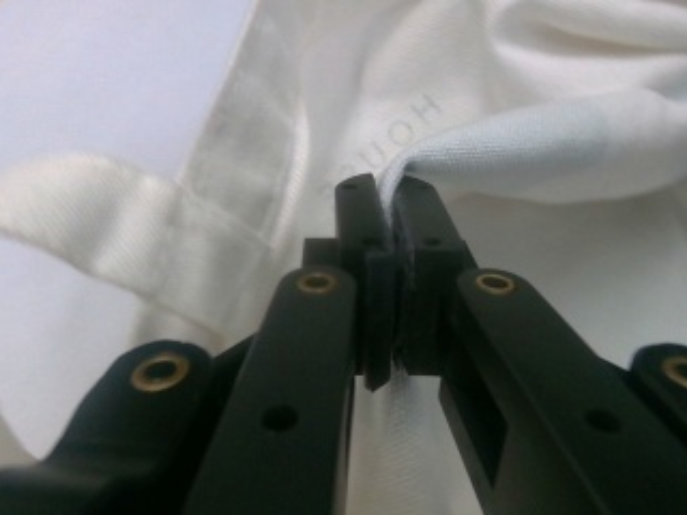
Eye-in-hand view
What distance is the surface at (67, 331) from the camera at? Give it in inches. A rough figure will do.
8 inches
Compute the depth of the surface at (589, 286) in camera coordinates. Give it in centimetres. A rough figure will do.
18 centimetres
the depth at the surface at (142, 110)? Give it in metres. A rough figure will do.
0.25 metres
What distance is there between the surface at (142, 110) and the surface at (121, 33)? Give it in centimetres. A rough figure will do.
6 centimetres
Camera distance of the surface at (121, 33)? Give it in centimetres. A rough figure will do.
28 centimetres
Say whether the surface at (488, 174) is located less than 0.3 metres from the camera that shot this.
yes
